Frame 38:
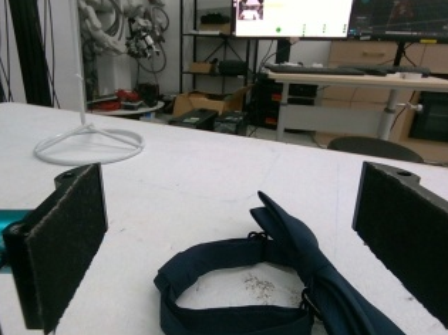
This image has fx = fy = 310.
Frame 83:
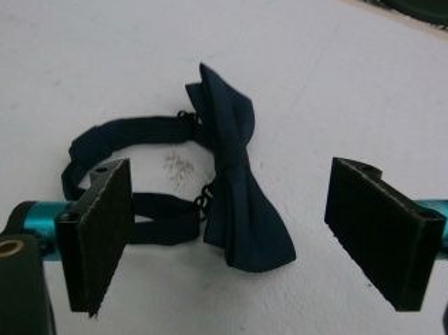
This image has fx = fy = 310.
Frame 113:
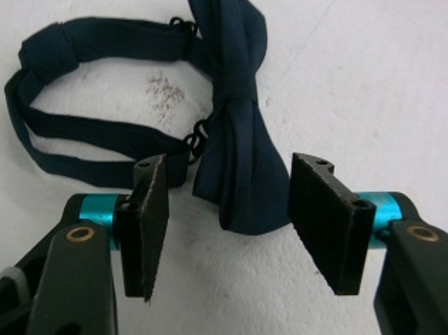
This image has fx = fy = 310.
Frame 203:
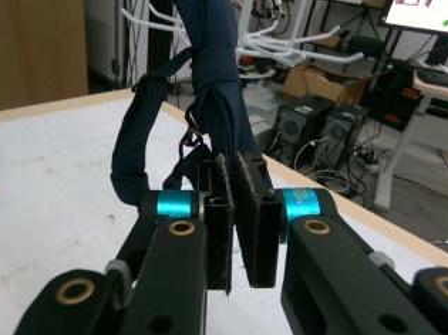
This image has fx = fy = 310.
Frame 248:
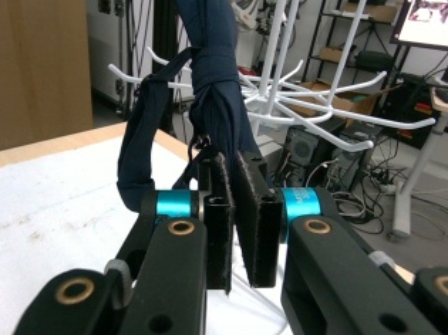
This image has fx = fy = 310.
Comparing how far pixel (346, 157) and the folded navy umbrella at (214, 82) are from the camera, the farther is pixel (346, 157).
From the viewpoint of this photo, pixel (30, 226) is 13.9 in away.
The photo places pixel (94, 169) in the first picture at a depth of 3.5 in.
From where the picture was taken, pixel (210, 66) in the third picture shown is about 5.7 in away.
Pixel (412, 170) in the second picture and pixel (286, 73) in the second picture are 4.6 in apart.
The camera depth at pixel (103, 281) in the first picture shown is 7.0 in.
